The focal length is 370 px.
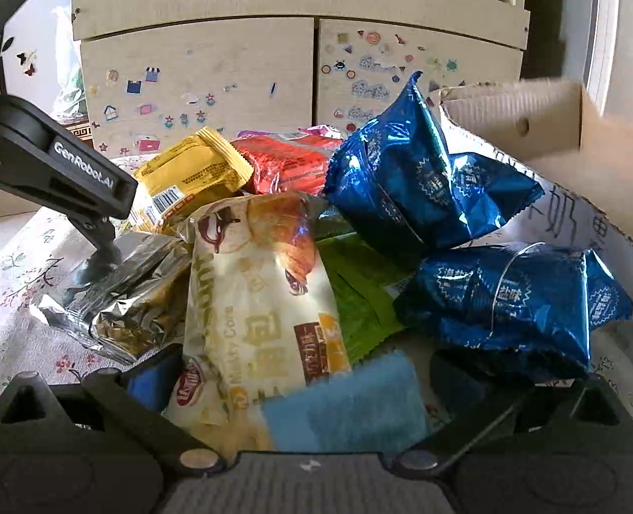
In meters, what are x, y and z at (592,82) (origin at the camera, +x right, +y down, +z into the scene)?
(0.344, -0.218, 0.328)

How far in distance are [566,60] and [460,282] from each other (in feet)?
1.57

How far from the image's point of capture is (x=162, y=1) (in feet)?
0.96

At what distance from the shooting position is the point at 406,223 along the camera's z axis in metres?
0.15

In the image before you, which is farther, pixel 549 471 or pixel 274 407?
pixel 274 407

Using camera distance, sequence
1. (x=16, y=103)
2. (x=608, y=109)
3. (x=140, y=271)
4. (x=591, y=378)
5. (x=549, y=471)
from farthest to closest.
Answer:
(x=608, y=109) > (x=140, y=271) > (x=16, y=103) > (x=591, y=378) > (x=549, y=471)

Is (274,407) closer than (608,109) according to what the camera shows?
Yes

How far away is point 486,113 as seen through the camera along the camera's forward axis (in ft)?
0.94

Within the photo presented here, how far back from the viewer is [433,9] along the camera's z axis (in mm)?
333

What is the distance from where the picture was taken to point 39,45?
622mm

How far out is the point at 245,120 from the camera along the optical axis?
38.8cm

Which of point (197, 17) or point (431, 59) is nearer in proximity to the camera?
point (197, 17)

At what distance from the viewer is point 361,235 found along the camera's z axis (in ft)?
0.58

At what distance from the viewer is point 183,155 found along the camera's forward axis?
222mm

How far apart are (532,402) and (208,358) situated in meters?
0.09

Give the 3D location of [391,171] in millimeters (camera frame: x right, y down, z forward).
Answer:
(30, -34, 142)

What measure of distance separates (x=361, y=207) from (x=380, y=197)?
14mm

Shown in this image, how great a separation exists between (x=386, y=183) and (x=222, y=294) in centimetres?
7.7

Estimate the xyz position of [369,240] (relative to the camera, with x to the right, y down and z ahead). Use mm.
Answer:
(25, -8, 176)

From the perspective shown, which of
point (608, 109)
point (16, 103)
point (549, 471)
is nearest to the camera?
point (549, 471)

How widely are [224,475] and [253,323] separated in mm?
65

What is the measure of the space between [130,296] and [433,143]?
13.6cm

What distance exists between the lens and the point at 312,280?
131mm
